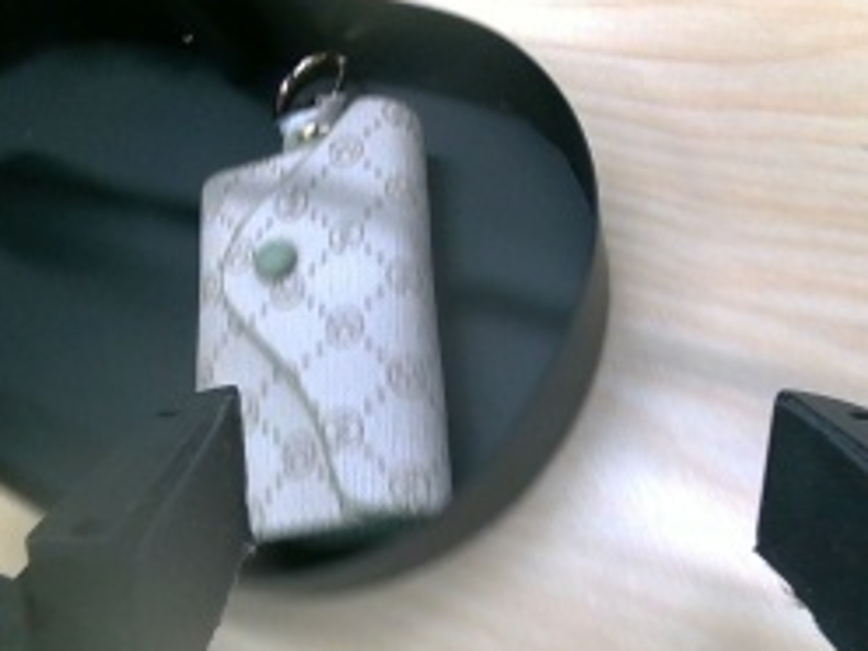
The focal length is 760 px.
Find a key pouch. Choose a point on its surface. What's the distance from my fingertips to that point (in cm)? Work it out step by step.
Where the fingertips would meet: at (496, 432), depth ~ 11.2 cm
Key pouch: at (334, 320), depth ~ 17.0 cm
Ahead = object depth - fingertip depth = 17.0 - 11.2 = 5.8 cm
Right of the fingertips ~ -3.2 cm
Down from the fingertips ~ -2.2 cm
Total distance = sqrt(ahead**2 + right**2 + down**2) = sqrt(5.8**2 + (-3.2)**2 + (-2.2)**2) = 7.0 cm
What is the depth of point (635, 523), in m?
0.162
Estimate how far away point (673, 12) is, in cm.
20.7
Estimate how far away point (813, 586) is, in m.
0.092
